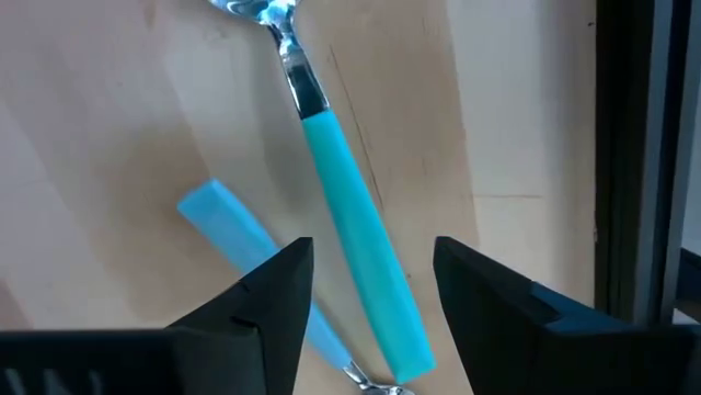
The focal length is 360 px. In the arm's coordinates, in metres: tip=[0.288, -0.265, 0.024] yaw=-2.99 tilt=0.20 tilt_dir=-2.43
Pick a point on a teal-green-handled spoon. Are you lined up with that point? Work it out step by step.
Teal-green-handled spoon: pixel (356, 237)
Spot straight below the gripper: (371, 236)
Error right in the image ≈ -0.005 m
Error up in the image ≈ 0.000 m
Image right, in the arm's axes = (cos(yaw), sin(yaw)) = (cos(-2.99), sin(-2.99)) = (-0.989, -0.151)
Image up, in the arm's axes = (-sin(yaw), cos(yaw)) = (0.151, -0.989)
Move = error right × image right + error up × image up = -0.005 × (-0.989, -0.151) + 0.000 × (0.151, -0.989) = (0.005, 0.001) m
Target = tip + move = (0.288, -0.265) + (0.005, 0.001) = (0.293, -0.264) m
Distance to move = √(0.005² + 0.001²) = 0.005 m
Lined up (within 0.02 m)? 0.005 < 0.02, so yes
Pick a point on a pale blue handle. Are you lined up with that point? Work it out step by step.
Pale blue handle: pixel (237, 237)
Spot straight below the gripper: (371, 236)
Error right in the image ≈ -0.047 m
Error up in the image ≈ 0.000 m
Image right, in the arm's axes = (cos(yaw), sin(yaw)) = (cos(-2.99), sin(-2.99)) = (-0.989, -0.151)
Image up, in the arm's axes = (-sin(yaw), cos(yaw)) = (0.151, -0.989)
Move = error right × image right + error up × image up = -0.047 × (-0.989, -0.151) + 0.000 × (0.151, -0.989) = (0.046, 0.007) m
Target = tip + move = (0.288, -0.265) + (0.046, 0.007) = (0.334, -0.258) m
Distance to move = √(0.046² + 0.007²) = 0.047 m
Lined up (within 0.02 m)? 0.047 ≥ 0.02, so no
